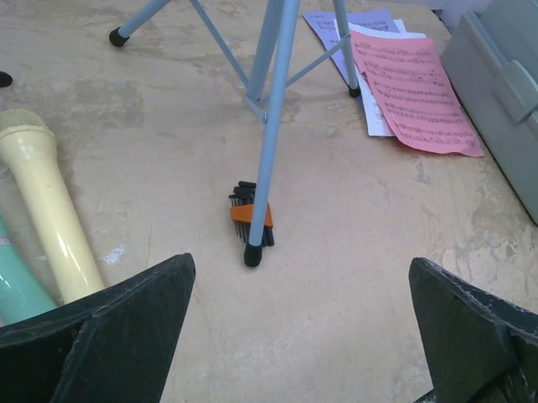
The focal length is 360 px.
Someone directly behind the camera, looking where it looks, wants to face the yellow microphone. Should they turn right or left?

Left.

In which direction, right or left, would the yellow microphone travel across the frame if it were brought toward the middle?

Right.

